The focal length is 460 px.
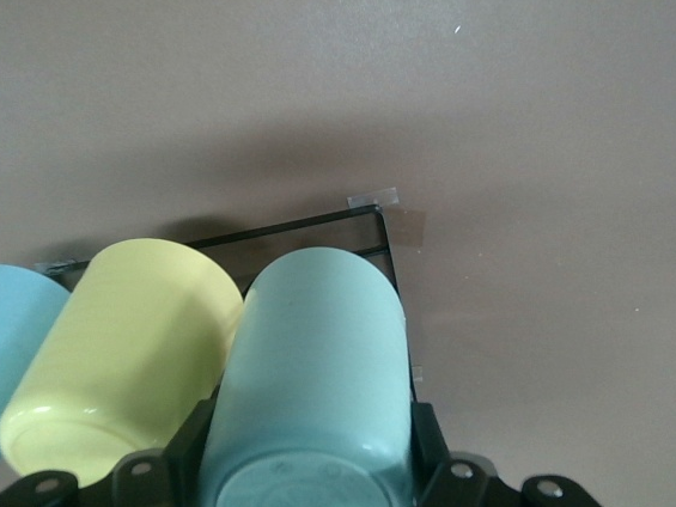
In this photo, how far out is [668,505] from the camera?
0.37 m

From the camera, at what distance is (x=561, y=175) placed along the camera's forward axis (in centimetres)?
27.6

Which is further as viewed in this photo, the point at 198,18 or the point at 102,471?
the point at 198,18

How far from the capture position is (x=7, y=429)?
15.0cm

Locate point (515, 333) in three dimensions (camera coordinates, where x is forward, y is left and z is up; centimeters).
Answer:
(31.6, -12.2, -5.5)

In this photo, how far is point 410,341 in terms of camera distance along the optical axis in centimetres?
31.8

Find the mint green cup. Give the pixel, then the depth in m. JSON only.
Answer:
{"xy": [316, 361], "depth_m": 0.132}

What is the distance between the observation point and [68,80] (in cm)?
26.2

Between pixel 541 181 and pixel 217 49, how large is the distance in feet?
0.67

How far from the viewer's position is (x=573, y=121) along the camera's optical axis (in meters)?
0.27

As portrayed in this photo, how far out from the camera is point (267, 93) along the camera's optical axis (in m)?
0.26

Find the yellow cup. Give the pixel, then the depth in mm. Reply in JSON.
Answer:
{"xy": [125, 348], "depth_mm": 161}

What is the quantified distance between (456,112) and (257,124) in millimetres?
115

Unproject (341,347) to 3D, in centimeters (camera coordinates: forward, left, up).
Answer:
(13.9, -0.1, -2.8)

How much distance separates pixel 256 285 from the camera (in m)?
0.18

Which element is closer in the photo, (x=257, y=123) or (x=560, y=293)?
(x=257, y=123)

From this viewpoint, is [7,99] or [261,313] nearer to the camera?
[261,313]

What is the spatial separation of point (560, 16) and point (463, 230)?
0.13 metres

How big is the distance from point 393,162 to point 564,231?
0.389 ft
